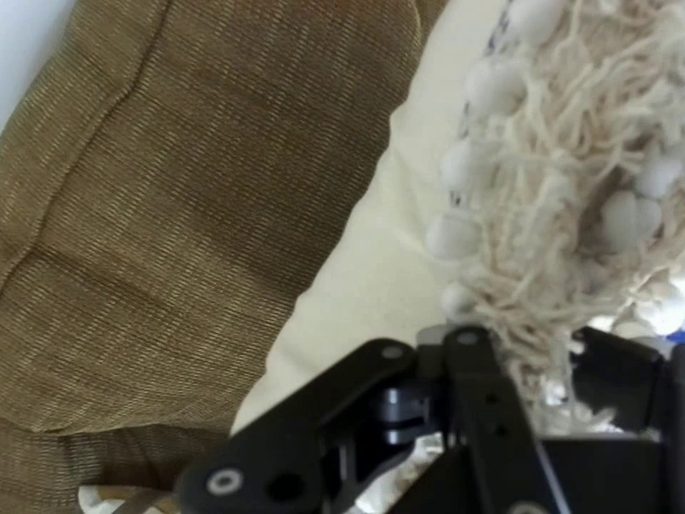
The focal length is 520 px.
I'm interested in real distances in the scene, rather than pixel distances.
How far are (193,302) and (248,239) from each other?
2.75 inches

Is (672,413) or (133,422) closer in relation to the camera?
(672,413)

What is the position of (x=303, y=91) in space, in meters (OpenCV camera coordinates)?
(-0.029, -0.125, 0.400)

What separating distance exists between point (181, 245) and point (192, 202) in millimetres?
35

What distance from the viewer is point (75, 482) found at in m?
0.512

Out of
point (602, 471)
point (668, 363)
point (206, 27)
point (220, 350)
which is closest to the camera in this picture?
point (602, 471)

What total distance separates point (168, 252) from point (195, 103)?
0.376ft

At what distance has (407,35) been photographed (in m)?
0.408

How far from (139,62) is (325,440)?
0.388 m

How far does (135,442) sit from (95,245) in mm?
234

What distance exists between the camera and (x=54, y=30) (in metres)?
0.475

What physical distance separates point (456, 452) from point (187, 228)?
0.359m

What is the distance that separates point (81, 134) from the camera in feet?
1.377

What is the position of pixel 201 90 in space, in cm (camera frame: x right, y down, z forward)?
(-10.3, -12.3, 40.0)

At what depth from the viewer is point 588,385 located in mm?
96

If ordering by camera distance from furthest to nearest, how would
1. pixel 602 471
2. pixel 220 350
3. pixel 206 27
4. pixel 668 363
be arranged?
pixel 220 350 > pixel 206 27 > pixel 668 363 > pixel 602 471

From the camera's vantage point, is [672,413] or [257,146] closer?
[672,413]

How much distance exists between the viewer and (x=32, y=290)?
0.433 metres

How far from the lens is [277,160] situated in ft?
1.348

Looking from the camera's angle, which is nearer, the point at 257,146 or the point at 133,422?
the point at 257,146

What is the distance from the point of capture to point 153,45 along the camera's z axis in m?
0.404

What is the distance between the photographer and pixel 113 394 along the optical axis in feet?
1.473

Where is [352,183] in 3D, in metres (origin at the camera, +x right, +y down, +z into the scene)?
(0.008, -0.061, 0.431)
